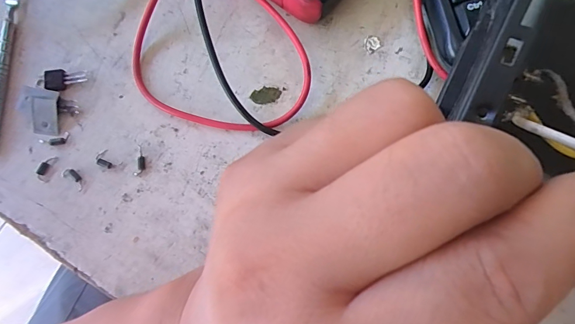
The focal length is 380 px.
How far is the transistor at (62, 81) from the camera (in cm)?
18.5
